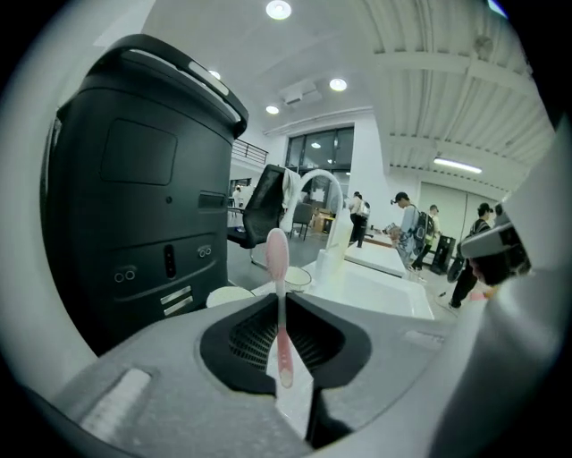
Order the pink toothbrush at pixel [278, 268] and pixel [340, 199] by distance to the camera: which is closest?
the pink toothbrush at pixel [278, 268]
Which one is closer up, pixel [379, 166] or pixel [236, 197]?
pixel [379, 166]
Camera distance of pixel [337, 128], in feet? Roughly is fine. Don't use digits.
sixteen feet
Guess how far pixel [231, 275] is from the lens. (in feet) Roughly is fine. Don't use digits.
four feet
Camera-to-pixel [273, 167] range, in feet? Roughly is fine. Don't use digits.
three feet
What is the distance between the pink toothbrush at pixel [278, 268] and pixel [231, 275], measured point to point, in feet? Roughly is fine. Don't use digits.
four feet
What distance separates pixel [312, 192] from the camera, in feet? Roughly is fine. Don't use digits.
nineteen feet
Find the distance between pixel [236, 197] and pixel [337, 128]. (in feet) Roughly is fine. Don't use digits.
seventeen feet
